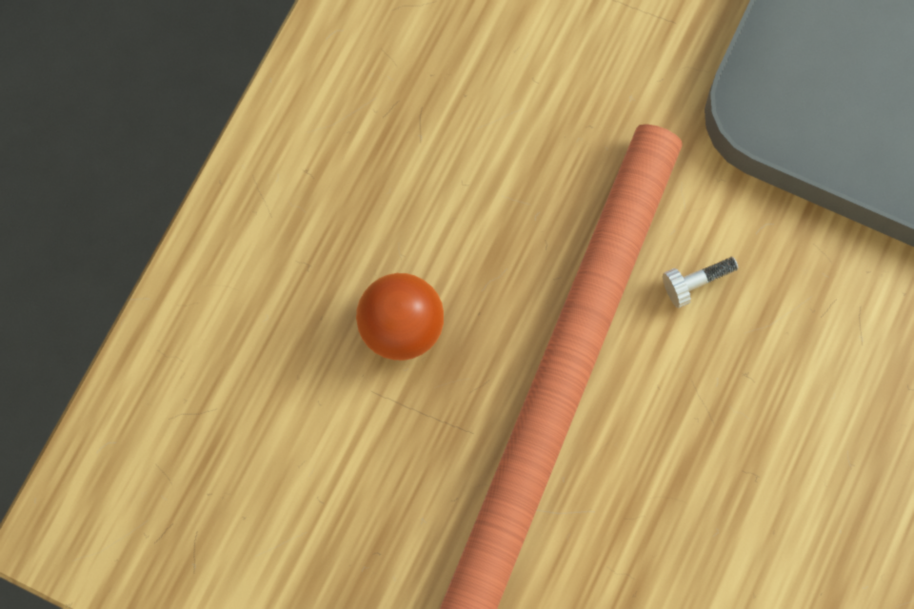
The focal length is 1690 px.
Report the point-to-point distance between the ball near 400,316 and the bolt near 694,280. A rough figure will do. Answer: 15 cm
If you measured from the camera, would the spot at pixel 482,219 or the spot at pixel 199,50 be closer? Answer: the spot at pixel 482,219
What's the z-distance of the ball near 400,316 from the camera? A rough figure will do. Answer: 80 cm
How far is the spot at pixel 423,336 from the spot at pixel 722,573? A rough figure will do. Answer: 18 cm
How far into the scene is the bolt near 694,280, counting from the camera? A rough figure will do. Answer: 84 cm
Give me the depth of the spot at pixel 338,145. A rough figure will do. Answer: 87 cm
